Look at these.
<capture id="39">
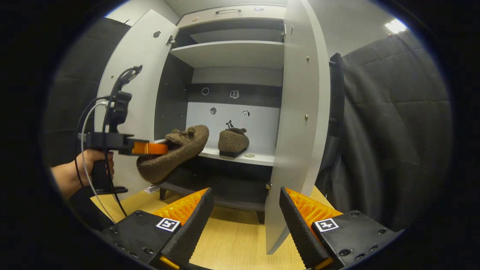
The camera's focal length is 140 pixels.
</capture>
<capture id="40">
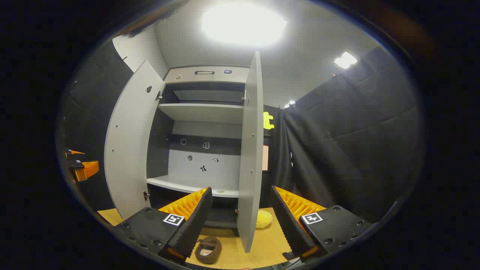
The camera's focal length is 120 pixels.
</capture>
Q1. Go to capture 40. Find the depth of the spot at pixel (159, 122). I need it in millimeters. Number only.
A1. 564

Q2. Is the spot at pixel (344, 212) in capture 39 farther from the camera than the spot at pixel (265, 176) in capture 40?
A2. no

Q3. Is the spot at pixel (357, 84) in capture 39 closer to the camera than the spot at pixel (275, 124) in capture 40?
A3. yes

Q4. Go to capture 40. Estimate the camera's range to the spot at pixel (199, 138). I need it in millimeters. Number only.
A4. 760

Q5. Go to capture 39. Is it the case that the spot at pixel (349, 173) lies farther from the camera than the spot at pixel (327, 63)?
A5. yes

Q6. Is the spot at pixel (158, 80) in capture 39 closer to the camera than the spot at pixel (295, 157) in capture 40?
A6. yes

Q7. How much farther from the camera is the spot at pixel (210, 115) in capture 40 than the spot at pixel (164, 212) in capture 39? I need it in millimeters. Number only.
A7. 571

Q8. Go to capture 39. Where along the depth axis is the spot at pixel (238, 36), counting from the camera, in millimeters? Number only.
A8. 495

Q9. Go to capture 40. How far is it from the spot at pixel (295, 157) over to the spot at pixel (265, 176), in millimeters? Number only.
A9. 359

